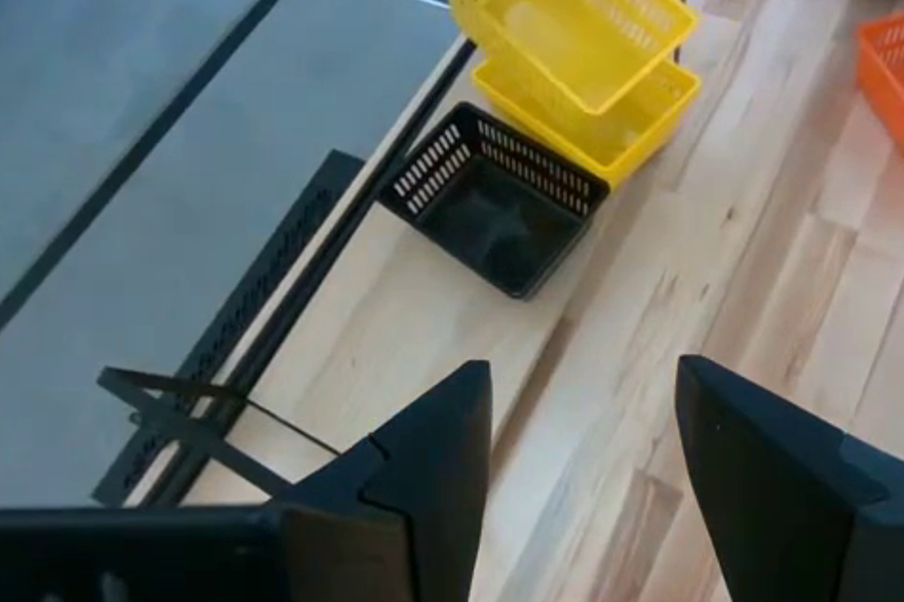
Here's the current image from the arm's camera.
How far do I need to slide sideways to line up with the black basket seen at (488,193), in inches? left by 1.8
What is the depth gap between the gripper fingertips and the black basket seen at (488,193), along the approach direction only, in inches? Number only. 17.4
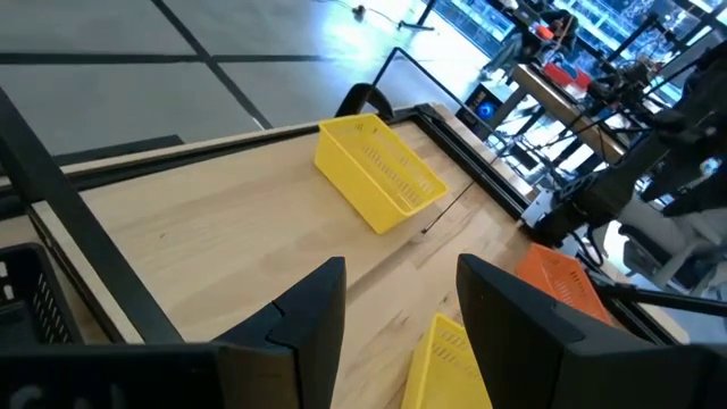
How far do I need to slide sideways to line up with the black basket seen at (36,318), in inches? left by 9.6
What is the depth gap between the gripper fingertips and the black basket seen at (36,318), along the approach direction only, in inches? Number only. 4.6
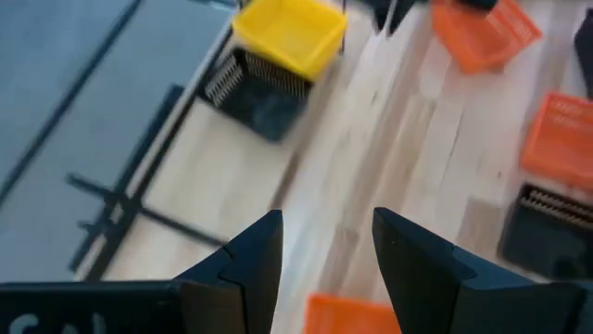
How far do I need to slide sideways to line up with the red-orange basket seen at (338,315), in inches? right by 1.7
What is the depth gap between the gripper fingertips and the red-orange basket seen at (338,315), along the approach direction only, in inches? Number only. 8.7
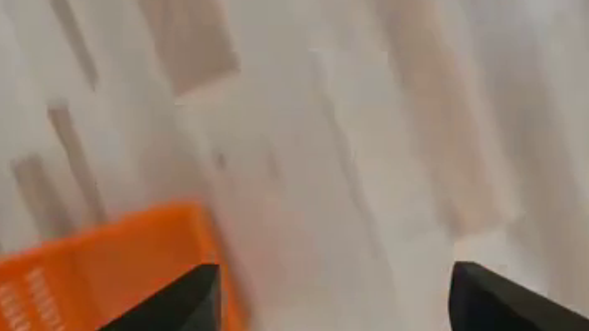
How far do I need to slide sideways to line up with the orange basket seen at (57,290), in inches? left by 7.0
What is the depth gap between the gripper fingertips and the orange basket, along the approach direction only, in inches? Number only. 9.3
